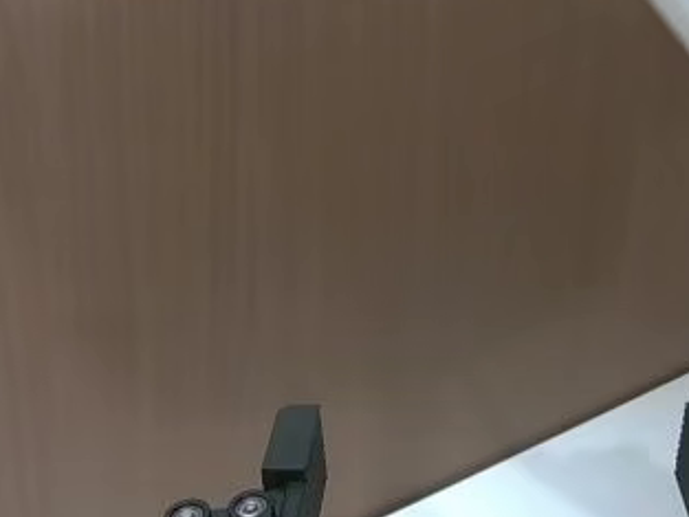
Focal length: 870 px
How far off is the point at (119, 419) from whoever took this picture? That's 17.0 in.
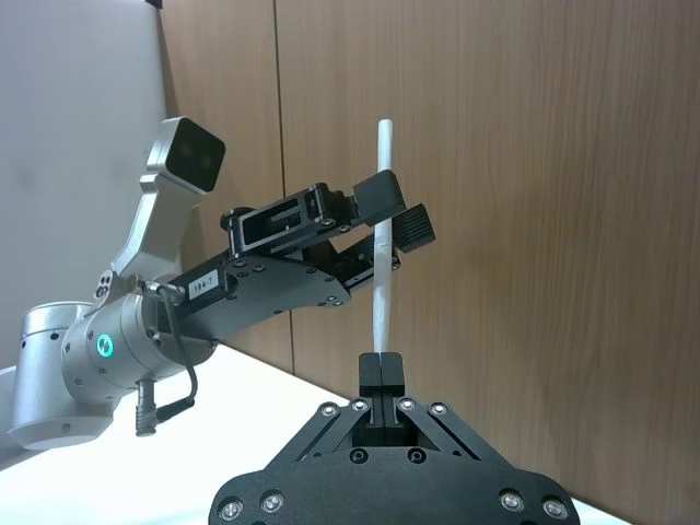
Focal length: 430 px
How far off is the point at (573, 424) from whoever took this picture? That's 17.0 in.
